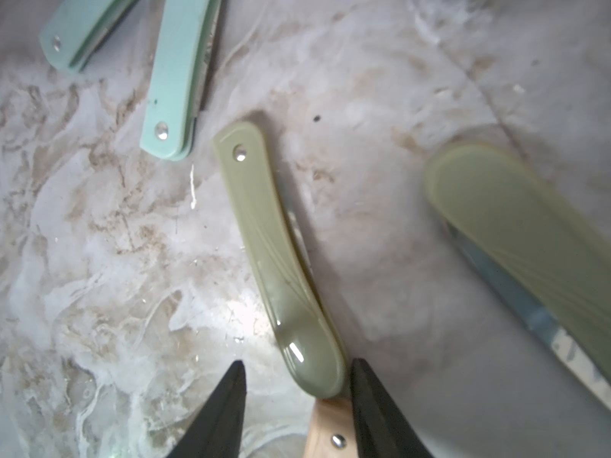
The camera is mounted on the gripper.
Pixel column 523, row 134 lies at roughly 0.074 metres from the camera.
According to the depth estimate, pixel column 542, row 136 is 0.073 metres from the camera.
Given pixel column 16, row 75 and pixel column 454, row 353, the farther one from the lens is pixel column 16, row 75.
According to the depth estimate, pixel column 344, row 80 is 0.088 metres from the camera.
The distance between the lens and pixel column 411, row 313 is 0.089 metres.
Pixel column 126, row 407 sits 0.146 metres from the camera.
